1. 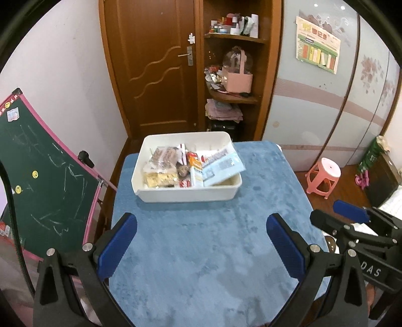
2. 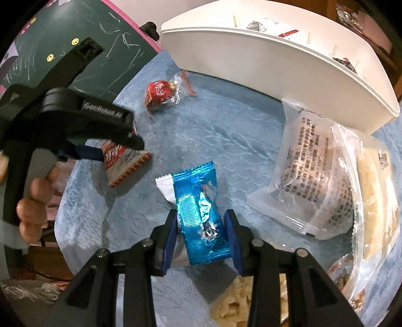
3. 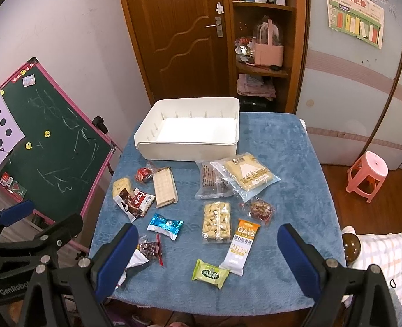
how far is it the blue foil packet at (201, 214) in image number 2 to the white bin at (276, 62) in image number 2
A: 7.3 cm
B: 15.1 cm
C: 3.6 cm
B
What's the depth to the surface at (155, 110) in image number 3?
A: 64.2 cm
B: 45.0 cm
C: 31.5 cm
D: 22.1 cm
A
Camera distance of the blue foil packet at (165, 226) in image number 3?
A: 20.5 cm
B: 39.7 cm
B
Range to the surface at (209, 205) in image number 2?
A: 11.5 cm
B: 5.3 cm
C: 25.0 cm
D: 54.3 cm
A
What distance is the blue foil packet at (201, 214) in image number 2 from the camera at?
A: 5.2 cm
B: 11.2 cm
B
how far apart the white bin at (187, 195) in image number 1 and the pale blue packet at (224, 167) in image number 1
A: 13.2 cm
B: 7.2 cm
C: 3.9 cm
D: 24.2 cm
A
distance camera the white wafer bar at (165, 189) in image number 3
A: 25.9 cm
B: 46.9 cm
B
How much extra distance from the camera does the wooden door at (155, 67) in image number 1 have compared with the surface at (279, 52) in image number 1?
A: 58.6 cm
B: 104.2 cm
A
